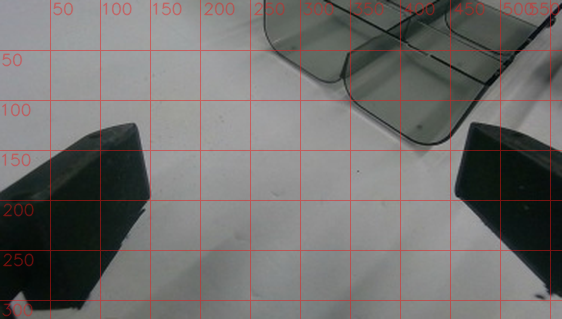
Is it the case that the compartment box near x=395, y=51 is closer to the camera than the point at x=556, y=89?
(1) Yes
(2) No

1

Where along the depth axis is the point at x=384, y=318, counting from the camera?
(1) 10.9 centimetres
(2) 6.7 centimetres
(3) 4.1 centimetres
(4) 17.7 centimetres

1

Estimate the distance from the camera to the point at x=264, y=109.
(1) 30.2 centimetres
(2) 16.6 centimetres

2

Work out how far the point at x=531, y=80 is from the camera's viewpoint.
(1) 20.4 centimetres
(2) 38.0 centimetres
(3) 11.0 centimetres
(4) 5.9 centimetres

1

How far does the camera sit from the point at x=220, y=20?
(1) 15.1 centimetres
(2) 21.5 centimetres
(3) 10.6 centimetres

2

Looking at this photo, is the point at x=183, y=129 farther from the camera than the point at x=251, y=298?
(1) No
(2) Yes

2

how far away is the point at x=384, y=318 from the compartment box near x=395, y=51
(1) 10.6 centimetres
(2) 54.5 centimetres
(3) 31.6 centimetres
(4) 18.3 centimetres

1

